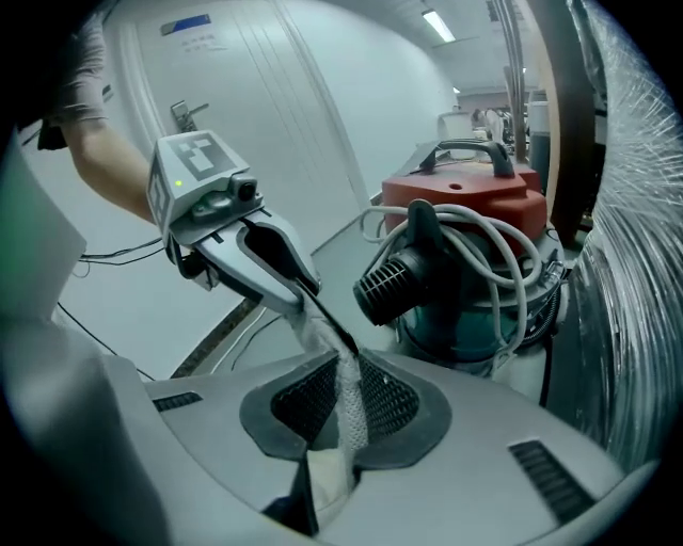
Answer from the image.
1. Say how far point (x=465, y=271) is from the vacuum cleaner seen at (x=470, y=204). Report lengths in mm. A rough figure will do.
61 mm.
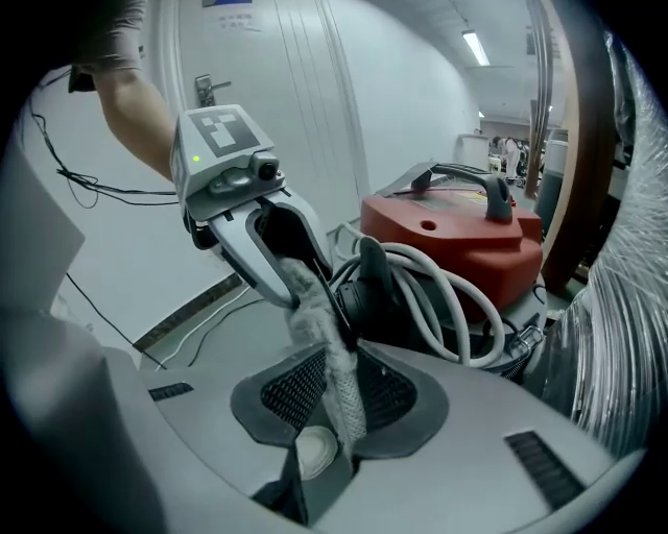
2. Say how far point (x=280, y=210) is from point (x=299, y=201). Report lengths in mm. A rough figure will do.
26 mm.
